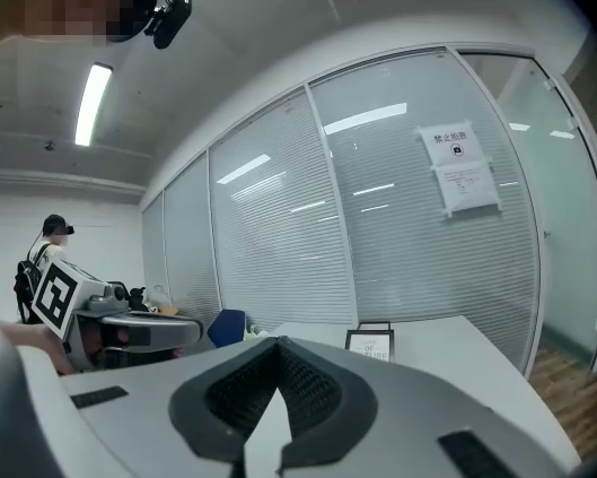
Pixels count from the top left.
viewer distance to the point at [175, 321] = 13.1 cm.
the point at [264, 293] vs the point at [210, 164] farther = The point at [210, 164].
Euclidean distance the point at [172, 121] to the point at [175, 321] = 348.9 cm.
camera depth of the point at [253, 147] = 128.4 cm.
the point at [210, 164] distance from the point at [416, 326] = 204.2 cm.
depth to the point at [269, 330] = 112.1 cm.
